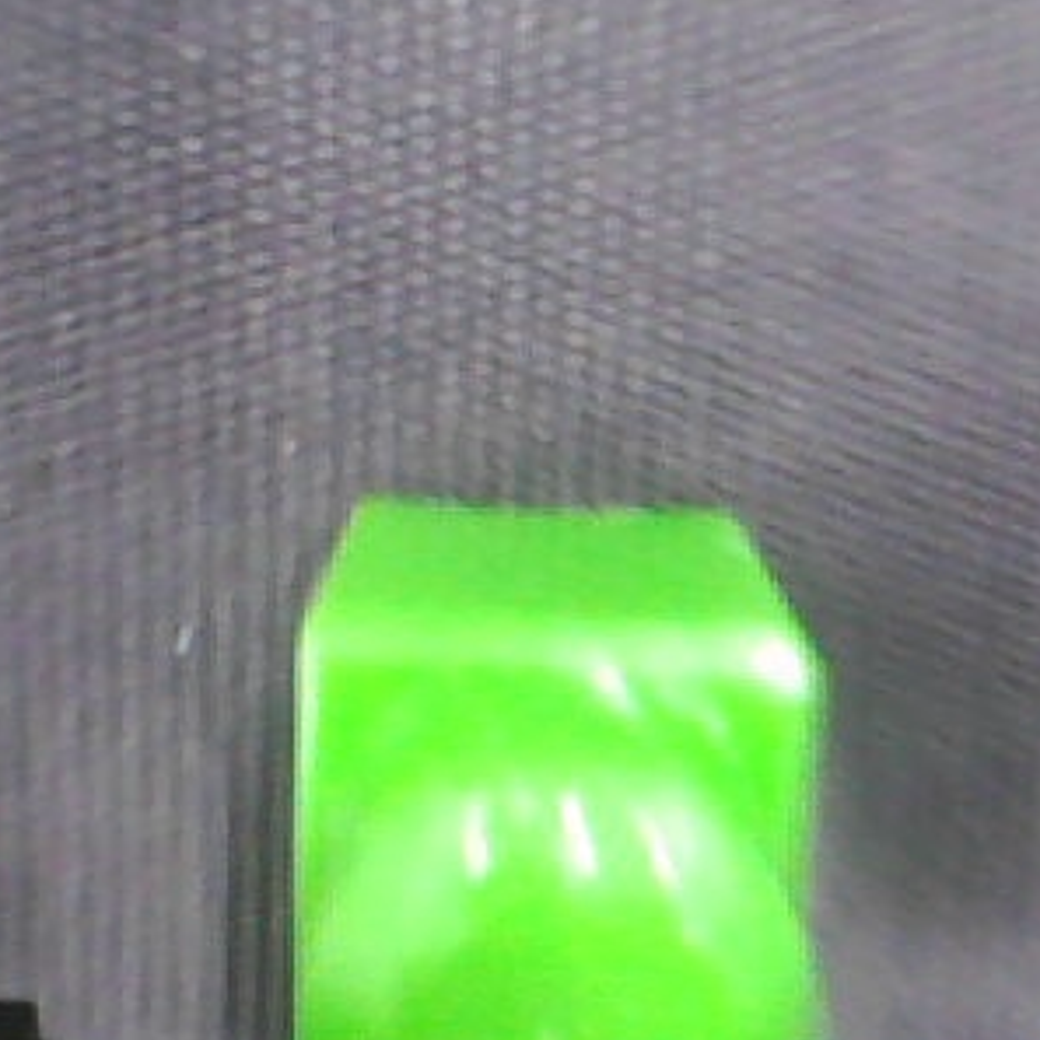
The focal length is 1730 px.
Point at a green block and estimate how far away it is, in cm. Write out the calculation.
Location: (558, 709)
Edge pixels: (299, 1016), (817, 1022)
Span in the image = √((817 - 299)² + (1022 - 1016)²) = 518 px
Real span ≈ 3.1 cm
Distance = focal length · real span / span in the image = 1730 · 3.1 / 518 = 10.4 cm
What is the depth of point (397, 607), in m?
0.105
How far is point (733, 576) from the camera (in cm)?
11.4
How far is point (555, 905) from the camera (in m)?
0.100
